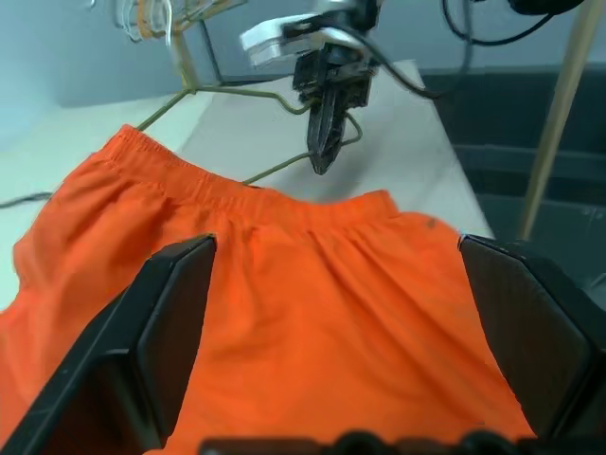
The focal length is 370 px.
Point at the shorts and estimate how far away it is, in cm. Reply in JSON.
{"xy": [342, 322], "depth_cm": 25.0}
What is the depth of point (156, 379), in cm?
6.5
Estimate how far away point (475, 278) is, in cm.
9.7
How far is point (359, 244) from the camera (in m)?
0.294
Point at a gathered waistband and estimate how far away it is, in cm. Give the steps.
Pixel: (223, 198)
Opposite edges: (100, 150), (369, 218)
Apparent size = √((369 - 100)² + (218 - 150)²) = 277 px
True size ≈ 21.9 cm
Depth = focal length · true size / apparent size = 370 · 21.9 / 277 = 29.3 cm
